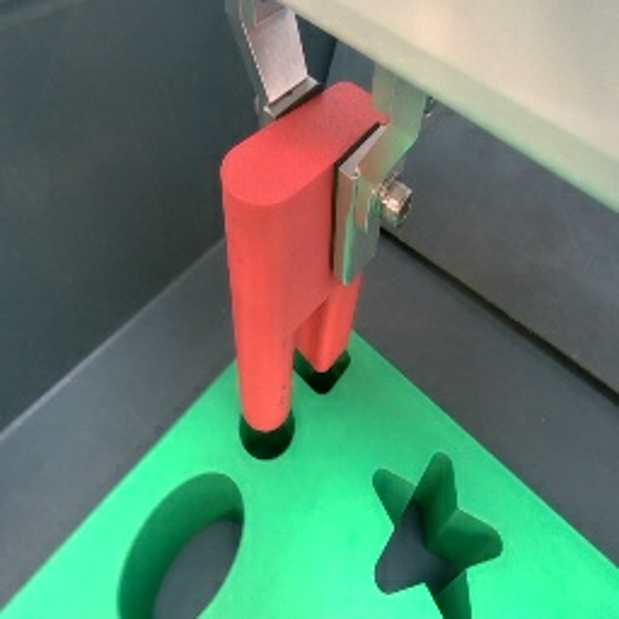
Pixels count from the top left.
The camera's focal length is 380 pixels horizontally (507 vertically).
<question>Point (66, 255) vs point (479, 586), which is nearer the lens?</question>
<answer>point (479, 586)</answer>
<question>Depth check: which is nearer the camera, point (245, 264) or point (129, 402)?</question>
<answer>point (245, 264)</answer>
<question>Could you figure out which of point (206, 516) and point (508, 177) is farther away?</question>
<answer>point (508, 177)</answer>
<question>If I drew a straight line from point (550, 392) to point (206, 516), how long would it be in m? Digits only.</question>
<answer>0.230</answer>
